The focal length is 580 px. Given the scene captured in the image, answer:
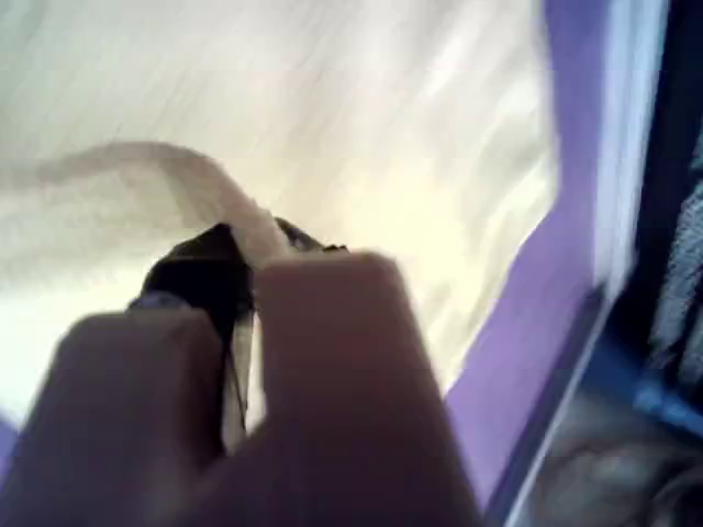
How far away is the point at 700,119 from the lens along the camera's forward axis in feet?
1.591

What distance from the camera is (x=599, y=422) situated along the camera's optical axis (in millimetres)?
851

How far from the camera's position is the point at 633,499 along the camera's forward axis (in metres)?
0.771

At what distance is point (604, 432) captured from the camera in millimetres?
839

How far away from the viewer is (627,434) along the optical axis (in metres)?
0.834

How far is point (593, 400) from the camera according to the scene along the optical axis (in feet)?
2.890

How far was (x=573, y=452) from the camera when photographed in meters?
0.822

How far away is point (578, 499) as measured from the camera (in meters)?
0.783

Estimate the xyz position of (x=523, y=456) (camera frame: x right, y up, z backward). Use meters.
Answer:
(0.213, -0.200, -0.623)

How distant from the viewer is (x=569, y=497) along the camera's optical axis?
30.89 inches
